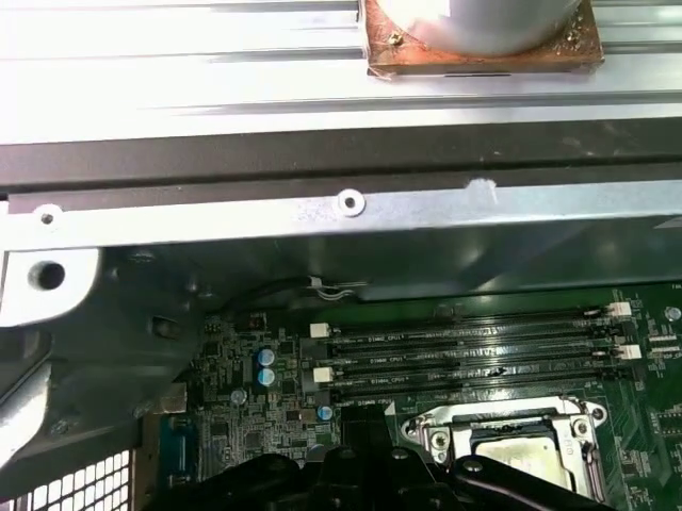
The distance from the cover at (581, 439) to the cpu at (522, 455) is 3.1 cm.
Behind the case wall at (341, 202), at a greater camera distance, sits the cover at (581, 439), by 12.9 cm.
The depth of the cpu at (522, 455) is 19.5 cm.
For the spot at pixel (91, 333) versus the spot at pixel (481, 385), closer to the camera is the spot at pixel (91, 333).
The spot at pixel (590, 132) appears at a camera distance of 7.4 cm.
